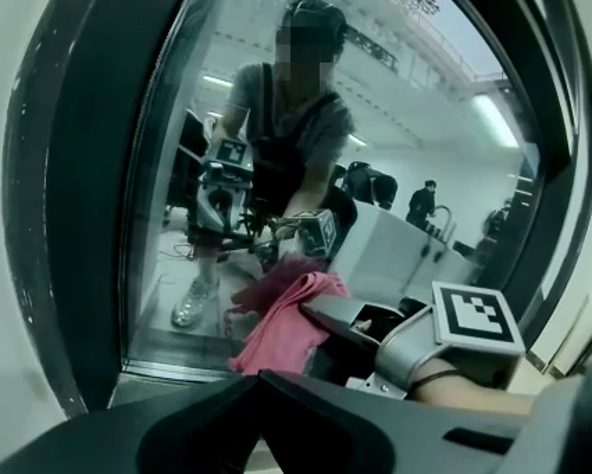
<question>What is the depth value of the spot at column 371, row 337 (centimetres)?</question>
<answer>15.3 centimetres</answer>
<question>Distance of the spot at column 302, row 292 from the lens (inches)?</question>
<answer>8.8 inches</answer>
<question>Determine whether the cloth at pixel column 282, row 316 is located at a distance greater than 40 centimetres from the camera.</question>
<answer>no</answer>
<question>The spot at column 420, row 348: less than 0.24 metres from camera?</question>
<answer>yes</answer>
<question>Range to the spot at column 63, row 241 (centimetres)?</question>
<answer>6.7 centimetres</answer>
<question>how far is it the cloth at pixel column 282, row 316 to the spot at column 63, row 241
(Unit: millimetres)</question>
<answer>194 millimetres</answer>
